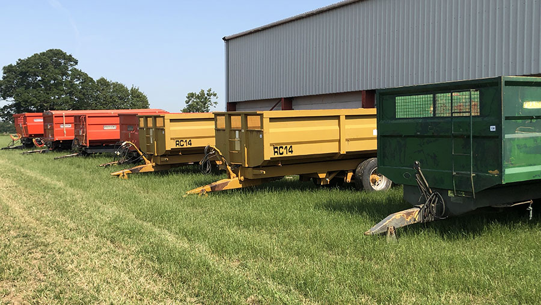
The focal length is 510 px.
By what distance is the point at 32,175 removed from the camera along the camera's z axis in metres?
14.6

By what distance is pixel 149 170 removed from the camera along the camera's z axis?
546 inches

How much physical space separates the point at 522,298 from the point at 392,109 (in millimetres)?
3518

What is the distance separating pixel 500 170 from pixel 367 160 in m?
4.64

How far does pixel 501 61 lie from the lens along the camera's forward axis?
14211mm

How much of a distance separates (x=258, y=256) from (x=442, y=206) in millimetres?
2556

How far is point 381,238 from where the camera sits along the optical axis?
6.41 m

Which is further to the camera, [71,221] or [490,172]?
[71,221]

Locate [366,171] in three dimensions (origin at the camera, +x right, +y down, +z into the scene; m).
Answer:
(1.92, 0.39, 10.31)

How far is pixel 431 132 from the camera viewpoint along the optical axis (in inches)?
265

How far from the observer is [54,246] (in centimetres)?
668

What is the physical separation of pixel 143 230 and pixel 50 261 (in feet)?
5.12

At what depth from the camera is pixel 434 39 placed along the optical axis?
16.1 m

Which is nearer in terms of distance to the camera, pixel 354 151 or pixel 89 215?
pixel 89 215

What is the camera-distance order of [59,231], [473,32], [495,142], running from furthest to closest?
1. [473,32]
2. [59,231]
3. [495,142]

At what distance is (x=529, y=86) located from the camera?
6.09 m

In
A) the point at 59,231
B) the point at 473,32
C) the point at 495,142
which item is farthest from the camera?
the point at 473,32

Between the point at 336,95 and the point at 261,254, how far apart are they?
1533 centimetres

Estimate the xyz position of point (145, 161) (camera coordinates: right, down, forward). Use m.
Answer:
(-3.47, 0.25, 14.34)

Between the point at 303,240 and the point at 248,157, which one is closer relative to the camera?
the point at 303,240

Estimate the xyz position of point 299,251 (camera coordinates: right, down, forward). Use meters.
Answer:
(0.34, 1.17, 6.07)

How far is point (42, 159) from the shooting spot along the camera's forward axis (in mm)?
20094

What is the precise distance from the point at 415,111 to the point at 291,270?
303 cm
